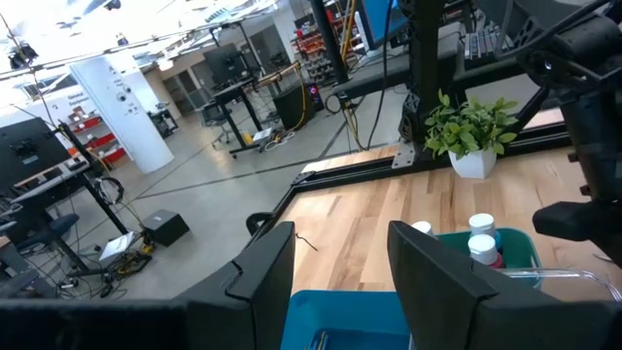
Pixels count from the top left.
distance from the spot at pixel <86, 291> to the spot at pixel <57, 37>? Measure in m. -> roughly 3.81 m
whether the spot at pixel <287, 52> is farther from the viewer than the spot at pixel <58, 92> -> yes
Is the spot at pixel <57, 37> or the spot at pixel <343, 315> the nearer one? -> the spot at pixel <343, 315>
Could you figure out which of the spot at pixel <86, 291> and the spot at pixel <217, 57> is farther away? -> the spot at pixel <217, 57>
